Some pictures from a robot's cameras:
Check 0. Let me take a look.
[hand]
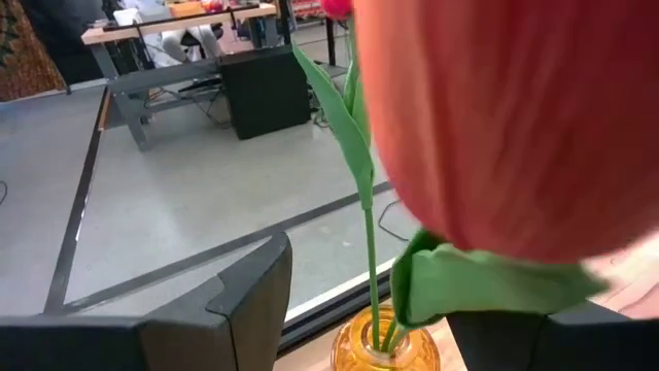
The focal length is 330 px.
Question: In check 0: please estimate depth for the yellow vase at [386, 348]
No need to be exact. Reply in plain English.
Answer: The depth of the yellow vase at [386, 348] is 0.2 m.

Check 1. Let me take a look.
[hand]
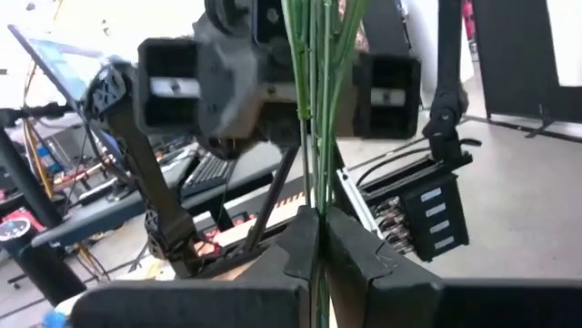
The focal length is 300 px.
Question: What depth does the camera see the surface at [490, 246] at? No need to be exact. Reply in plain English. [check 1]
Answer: The depth of the surface at [490, 246] is 1.6 m.

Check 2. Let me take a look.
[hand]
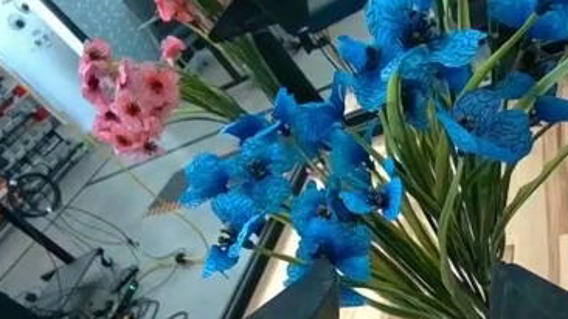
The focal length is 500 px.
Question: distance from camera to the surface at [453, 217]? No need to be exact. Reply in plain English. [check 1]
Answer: From the lens, the surface at [453, 217] is about 0.6 m away.

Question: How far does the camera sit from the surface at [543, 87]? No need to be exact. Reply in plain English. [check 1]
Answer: The surface at [543, 87] sits 2.5 m from the camera.

